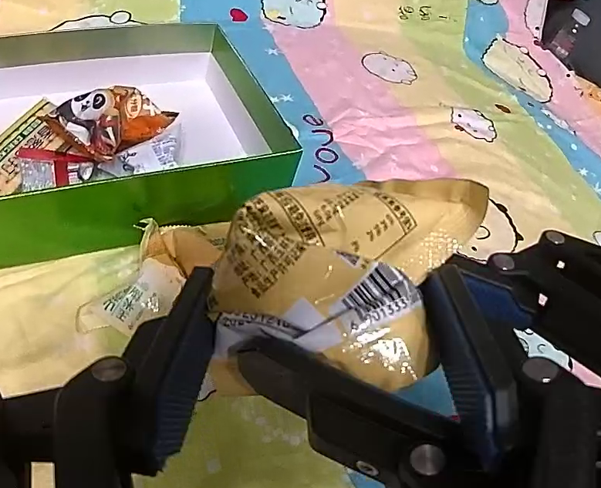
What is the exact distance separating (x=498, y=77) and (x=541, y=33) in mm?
255

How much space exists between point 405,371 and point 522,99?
69.5cm

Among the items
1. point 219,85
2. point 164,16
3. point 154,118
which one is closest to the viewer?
point 154,118

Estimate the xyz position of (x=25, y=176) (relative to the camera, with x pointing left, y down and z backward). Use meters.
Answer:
(0.202, -0.041, -0.304)

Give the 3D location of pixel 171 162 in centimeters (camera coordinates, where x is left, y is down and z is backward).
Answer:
(9.4, -5.7, -33.2)

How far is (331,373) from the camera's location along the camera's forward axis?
9.6 centimetres

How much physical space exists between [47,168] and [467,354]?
0.321m

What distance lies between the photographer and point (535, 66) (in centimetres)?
78.1

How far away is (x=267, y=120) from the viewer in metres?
0.375

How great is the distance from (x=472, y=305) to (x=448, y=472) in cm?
3.8

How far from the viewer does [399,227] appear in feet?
0.367

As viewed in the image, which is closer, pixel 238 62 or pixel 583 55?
pixel 238 62

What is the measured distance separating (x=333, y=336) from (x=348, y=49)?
0.586 metres

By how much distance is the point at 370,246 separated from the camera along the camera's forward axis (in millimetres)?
108

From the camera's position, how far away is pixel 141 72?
0.436 m

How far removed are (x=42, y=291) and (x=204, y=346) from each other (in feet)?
0.797

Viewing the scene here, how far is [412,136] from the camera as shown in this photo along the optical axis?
1.674ft

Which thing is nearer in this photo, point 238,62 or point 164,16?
point 238,62

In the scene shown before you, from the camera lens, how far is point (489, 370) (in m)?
0.079

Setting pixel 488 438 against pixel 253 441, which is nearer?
pixel 488 438

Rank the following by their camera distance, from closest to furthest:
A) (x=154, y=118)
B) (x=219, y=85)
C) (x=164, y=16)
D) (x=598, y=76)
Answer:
(x=154, y=118) → (x=219, y=85) → (x=164, y=16) → (x=598, y=76)

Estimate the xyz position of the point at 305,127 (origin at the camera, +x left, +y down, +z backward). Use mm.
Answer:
(-4, -118, -470)

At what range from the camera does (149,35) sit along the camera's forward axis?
40.5cm
